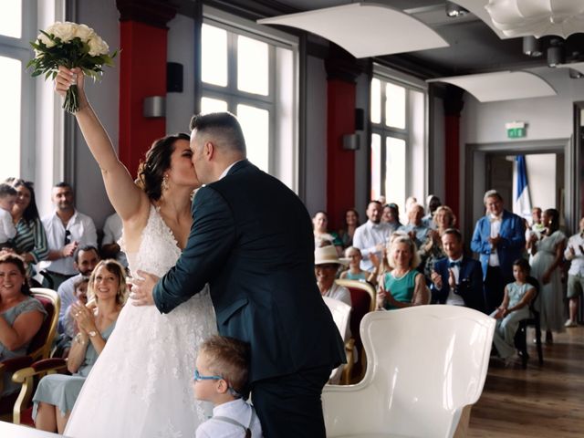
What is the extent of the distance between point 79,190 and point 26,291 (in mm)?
2506

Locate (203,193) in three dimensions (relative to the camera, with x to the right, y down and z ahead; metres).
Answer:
(-0.24, -0.07, 2.19)

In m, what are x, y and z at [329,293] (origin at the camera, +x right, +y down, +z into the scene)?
(0.25, 0.49, 5.35)

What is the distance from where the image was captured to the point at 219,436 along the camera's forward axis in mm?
2189

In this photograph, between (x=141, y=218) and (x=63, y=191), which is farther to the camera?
(x=63, y=191)

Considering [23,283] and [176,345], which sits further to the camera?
[23,283]

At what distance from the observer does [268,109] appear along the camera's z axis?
9.56 metres

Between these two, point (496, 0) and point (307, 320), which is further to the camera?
point (496, 0)

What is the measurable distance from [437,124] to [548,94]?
2709mm

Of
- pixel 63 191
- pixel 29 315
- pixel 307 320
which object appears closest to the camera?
pixel 307 320

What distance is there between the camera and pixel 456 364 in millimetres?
3215

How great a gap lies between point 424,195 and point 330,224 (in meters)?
3.34

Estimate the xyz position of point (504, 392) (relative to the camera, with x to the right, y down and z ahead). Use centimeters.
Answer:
(165, 136, 629)

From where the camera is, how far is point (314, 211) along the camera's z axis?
32.5ft

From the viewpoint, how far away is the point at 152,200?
105 inches

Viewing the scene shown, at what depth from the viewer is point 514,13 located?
14.7 feet

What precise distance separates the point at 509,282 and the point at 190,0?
4293 mm

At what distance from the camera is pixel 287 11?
923 centimetres

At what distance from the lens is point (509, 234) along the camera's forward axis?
27.7ft

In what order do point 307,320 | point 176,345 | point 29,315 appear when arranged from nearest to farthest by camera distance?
point 307,320
point 176,345
point 29,315

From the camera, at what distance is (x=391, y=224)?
916cm

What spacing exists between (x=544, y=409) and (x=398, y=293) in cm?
131

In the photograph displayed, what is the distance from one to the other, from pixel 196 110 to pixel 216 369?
602 cm
